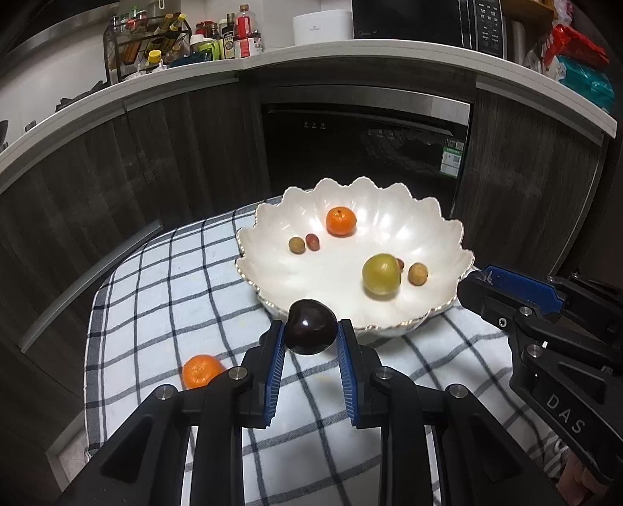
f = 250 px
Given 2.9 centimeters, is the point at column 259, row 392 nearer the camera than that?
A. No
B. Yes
A

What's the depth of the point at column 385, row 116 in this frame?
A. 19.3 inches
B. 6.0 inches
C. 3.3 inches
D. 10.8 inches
A

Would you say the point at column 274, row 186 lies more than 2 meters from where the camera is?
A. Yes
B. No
B

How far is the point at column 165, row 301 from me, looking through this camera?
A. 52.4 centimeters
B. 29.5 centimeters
B

